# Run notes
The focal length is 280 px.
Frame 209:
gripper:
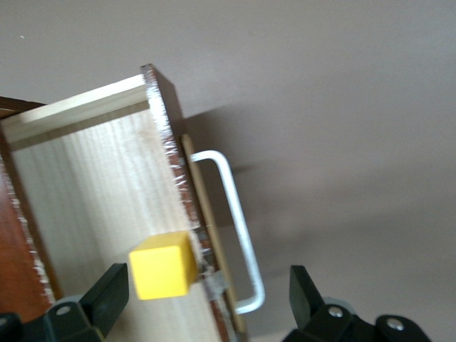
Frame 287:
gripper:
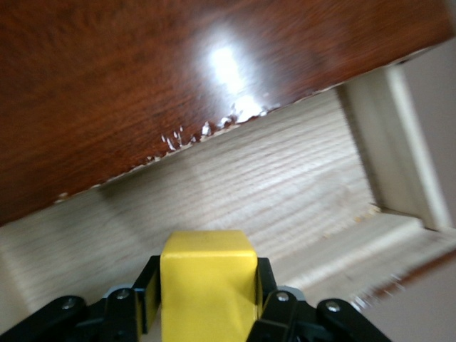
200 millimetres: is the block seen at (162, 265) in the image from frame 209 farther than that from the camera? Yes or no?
Yes
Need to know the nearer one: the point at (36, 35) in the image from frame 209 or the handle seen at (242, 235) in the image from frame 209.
The handle seen at (242, 235) in the image from frame 209
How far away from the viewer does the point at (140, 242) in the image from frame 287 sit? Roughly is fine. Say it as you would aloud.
Two hundred twenty millimetres
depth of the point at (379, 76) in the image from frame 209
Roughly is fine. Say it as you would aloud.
Three hundred seventy-four millimetres
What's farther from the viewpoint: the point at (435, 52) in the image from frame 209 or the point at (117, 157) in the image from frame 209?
The point at (435, 52) in the image from frame 209
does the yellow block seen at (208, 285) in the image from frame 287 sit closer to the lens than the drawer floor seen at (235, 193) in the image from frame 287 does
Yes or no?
Yes
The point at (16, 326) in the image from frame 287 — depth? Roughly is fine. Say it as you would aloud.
Ninety-seven millimetres
